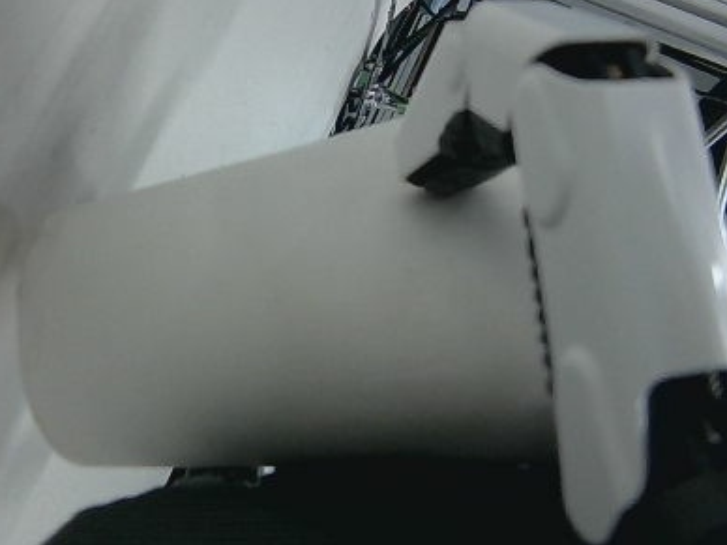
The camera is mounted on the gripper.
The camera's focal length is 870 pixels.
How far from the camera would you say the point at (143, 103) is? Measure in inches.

~9 in

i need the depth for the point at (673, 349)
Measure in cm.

~7 cm

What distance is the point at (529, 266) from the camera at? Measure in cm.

~11 cm

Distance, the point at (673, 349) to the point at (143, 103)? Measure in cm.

~19 cm

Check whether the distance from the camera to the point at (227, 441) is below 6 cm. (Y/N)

N

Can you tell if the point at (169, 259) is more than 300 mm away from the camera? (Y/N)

N

